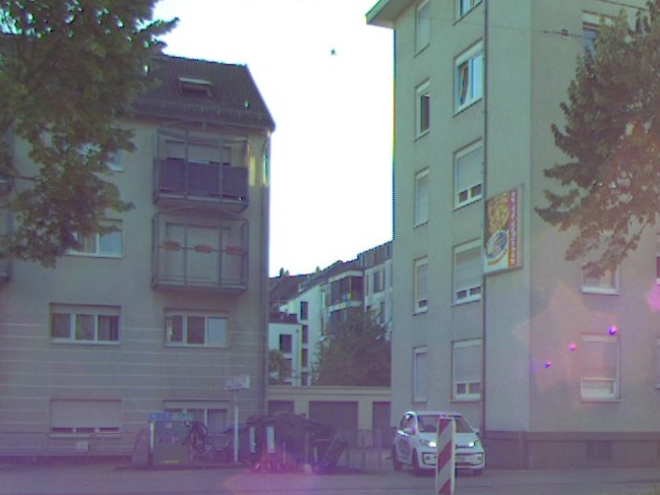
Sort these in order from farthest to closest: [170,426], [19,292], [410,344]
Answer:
1. [19,292]
2. [410,344]
3. [170,426]

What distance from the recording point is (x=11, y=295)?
3572 cm

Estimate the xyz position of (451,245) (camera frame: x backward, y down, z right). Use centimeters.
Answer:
(-2971, -5, 362)

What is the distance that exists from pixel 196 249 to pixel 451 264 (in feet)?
38.5

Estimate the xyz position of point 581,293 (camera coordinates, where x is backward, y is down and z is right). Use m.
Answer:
(-25.47, 1.11, 6.53)

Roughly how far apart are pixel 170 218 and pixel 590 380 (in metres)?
18.0

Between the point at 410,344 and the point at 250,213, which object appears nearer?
the point at 410,344

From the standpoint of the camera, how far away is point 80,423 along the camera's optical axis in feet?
119

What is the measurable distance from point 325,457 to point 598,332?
7.89m

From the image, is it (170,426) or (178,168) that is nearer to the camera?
(170,426)

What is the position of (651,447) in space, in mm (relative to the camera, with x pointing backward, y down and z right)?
(-25793, 5132, 8670)

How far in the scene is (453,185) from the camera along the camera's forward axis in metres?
29.8

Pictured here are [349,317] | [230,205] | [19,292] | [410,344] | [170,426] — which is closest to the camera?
[170,426]

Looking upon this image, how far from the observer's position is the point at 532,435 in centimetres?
2464

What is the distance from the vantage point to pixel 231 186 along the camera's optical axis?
37.1 m

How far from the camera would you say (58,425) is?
33166 mm

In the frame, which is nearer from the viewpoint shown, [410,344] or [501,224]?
[501,224]

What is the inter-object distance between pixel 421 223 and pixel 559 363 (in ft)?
26.6

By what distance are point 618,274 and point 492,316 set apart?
3497mm

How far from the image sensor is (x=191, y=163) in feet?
121

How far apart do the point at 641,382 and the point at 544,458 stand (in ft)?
11.6

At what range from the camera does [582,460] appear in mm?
24761

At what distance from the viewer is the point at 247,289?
37.9 m
